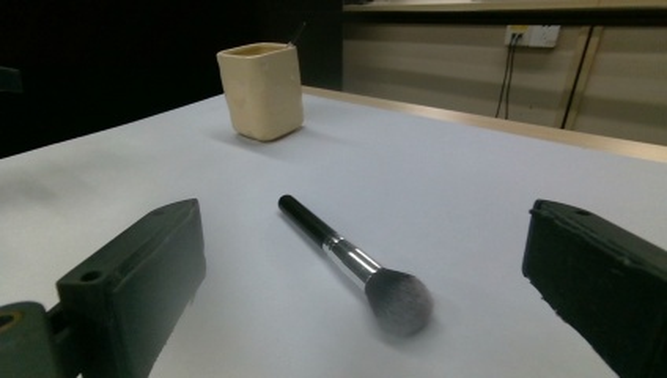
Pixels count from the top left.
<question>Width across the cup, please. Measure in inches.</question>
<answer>Probably around 3.9 inches.</answer>
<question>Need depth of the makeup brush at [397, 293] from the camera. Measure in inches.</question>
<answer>Around 7.3 inches.</answer>
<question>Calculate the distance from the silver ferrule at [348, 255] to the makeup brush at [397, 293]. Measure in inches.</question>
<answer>Straight line: 2.0 inches.</answer>
